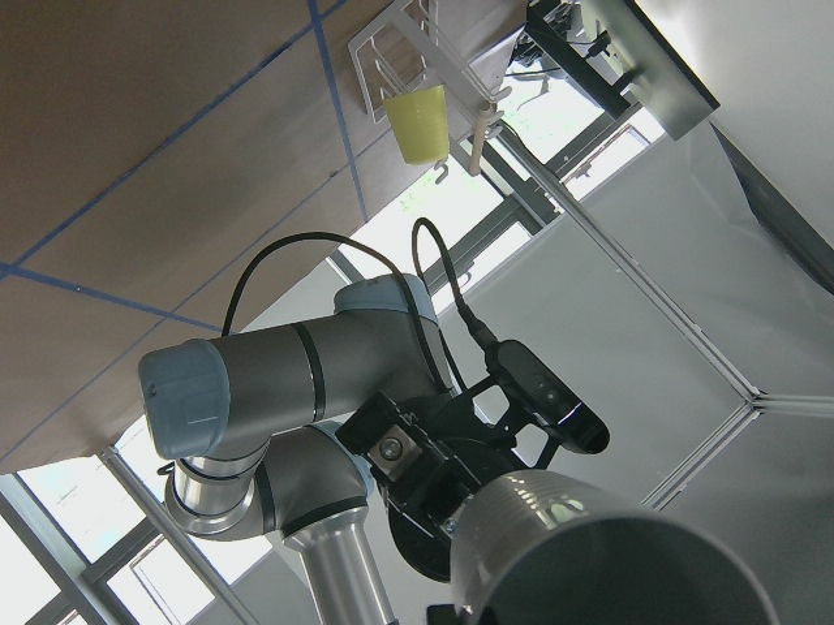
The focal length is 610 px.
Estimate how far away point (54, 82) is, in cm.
44.9
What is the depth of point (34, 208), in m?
0.547
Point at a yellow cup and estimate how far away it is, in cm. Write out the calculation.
Pixel: (418, 117)
Edges: (412, 92), (428, 161)
Apparent size = sqrt((428 - 412)^2 + (161 - 92)^2) = 71 px
True size: about 8.0 cm
Depth = focal length * true size / apparent size = 610 * 8.0 / 71 = 68.7 cm
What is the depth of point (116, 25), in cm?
44.9
